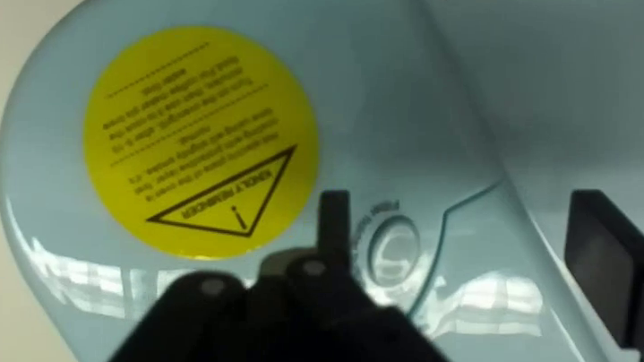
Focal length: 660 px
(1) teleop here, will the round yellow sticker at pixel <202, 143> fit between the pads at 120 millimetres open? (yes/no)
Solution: Yes.
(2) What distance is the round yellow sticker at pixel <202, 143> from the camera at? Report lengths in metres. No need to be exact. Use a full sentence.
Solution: The round yellow sticker at pixel <202, 143> lies at roughly 0.18 metres from the camera.
